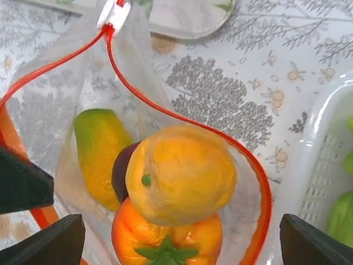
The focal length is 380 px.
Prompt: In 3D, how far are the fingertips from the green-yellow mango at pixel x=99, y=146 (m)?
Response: 0.230 m

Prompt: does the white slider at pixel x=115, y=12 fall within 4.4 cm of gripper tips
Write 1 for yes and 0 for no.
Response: 0

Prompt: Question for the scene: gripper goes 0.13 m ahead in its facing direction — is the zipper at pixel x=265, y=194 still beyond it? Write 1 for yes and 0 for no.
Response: 0

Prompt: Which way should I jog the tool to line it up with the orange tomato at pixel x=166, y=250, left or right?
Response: left

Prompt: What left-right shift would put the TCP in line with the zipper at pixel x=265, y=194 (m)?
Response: 0.050 m right

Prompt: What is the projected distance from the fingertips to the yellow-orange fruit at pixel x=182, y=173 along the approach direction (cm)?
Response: 4.5 cm

